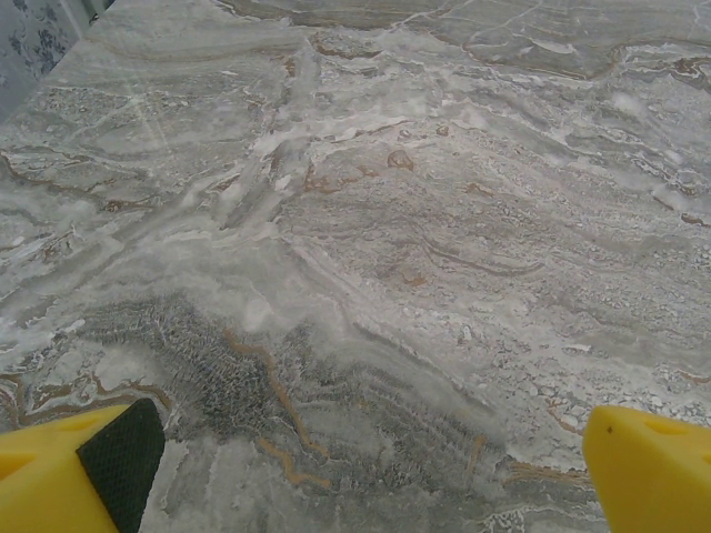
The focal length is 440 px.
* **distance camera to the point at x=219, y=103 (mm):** 263
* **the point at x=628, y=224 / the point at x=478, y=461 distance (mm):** 130
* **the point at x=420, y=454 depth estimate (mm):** 143
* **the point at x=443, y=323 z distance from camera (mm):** 171
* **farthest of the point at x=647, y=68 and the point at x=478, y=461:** point at x=647, y=68
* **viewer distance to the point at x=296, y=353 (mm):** 165
